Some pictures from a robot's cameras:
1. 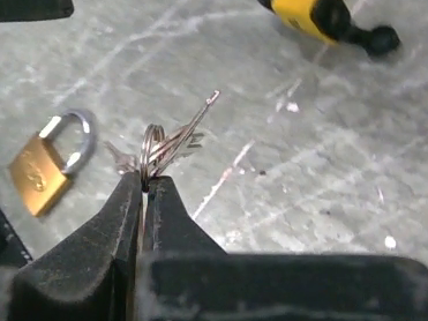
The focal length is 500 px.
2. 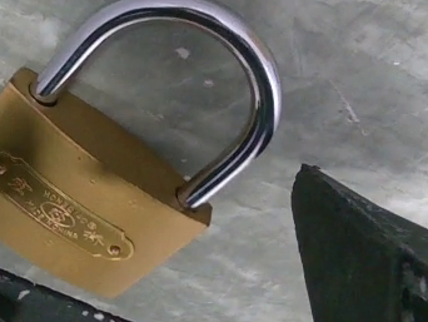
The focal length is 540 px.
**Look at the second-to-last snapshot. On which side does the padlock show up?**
left

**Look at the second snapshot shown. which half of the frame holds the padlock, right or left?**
left

